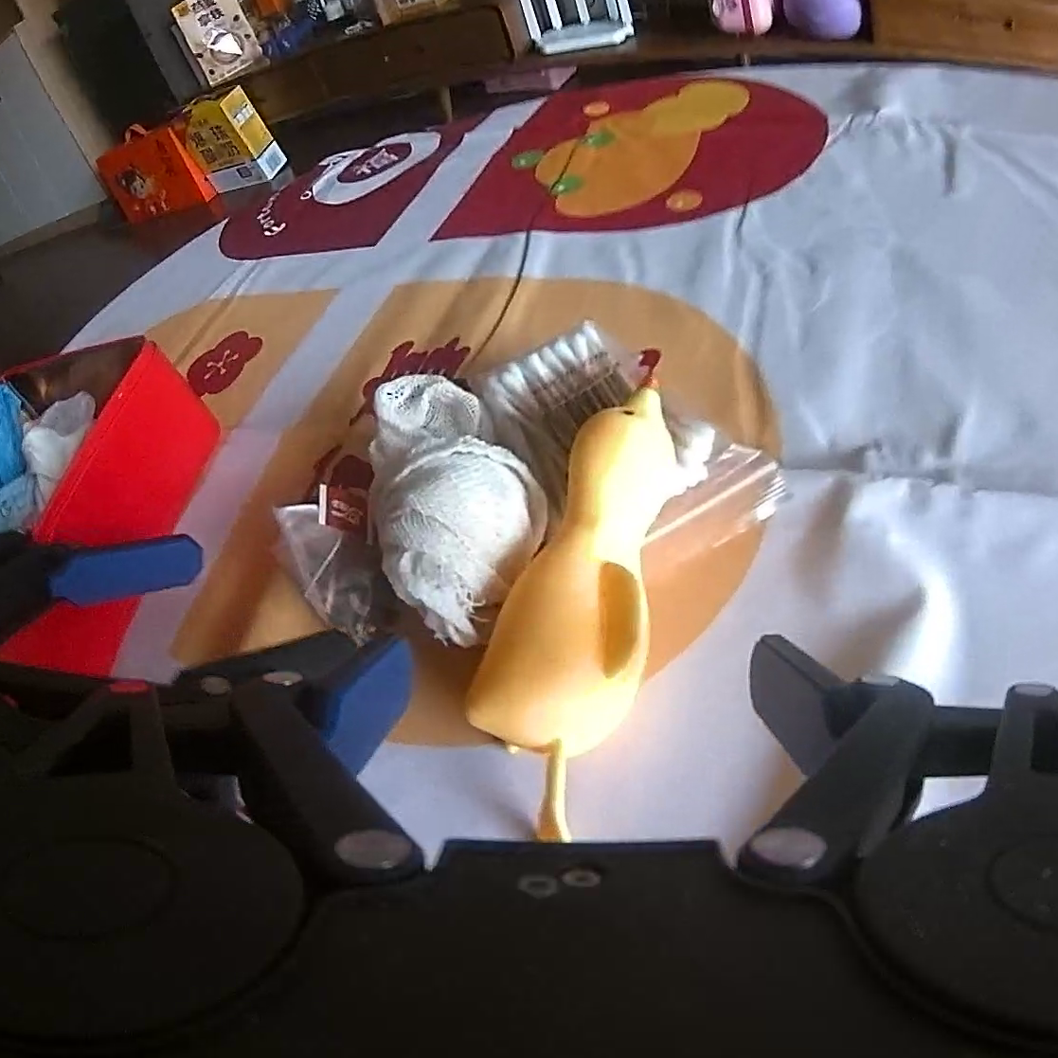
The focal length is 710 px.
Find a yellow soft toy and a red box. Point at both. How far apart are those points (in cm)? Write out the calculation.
Yellow soft toy: at (564, 657), depth ≈ 16.9 cm
Red box: at (150, 444), depth ≈ 27.5 cm
Offset across the image ≈ 20.0 cm
Depth offset = 27.5 - 16.9 = 10.6 cm
Straight-line distance = sqrt(offset across the image^2 + depth offset^2) = sqrt(20.0^2 + 10.6^2) = 22.6 cm
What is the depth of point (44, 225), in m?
2.472
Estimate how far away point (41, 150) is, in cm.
207.4
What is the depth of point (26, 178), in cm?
222.9
